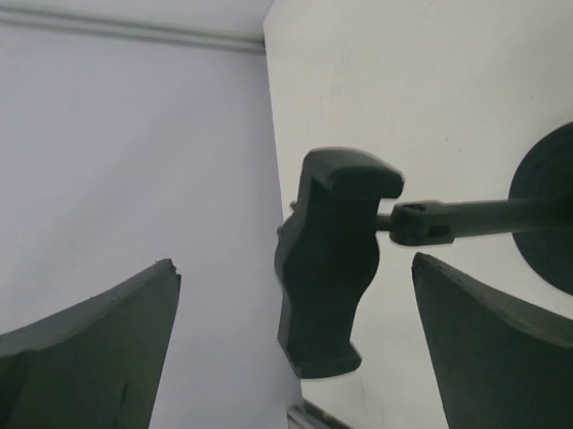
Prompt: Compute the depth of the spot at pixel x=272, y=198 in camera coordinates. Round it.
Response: It's roughly 80 centimeters from the lens.

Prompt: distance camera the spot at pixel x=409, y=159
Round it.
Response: Roughly 40 centimeters.

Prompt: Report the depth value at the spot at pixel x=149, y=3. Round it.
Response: It's about 71 centimeters away.

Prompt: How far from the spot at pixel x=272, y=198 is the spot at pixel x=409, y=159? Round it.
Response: They're about 43 centimeters apart.

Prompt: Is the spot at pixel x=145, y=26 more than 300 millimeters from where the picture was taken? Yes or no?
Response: Yes

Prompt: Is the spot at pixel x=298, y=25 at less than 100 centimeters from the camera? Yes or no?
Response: Yes

